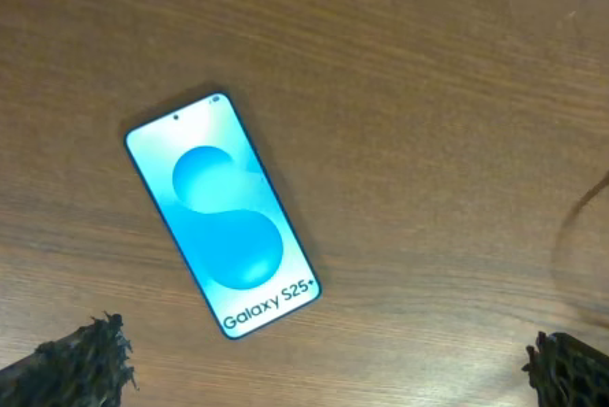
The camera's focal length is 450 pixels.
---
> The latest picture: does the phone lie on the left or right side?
left
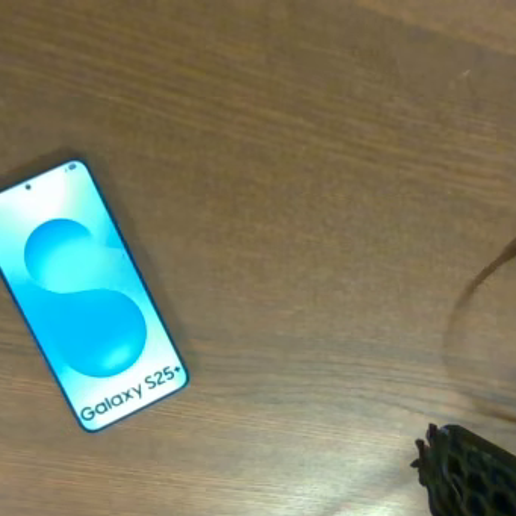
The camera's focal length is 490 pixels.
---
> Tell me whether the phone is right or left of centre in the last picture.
left
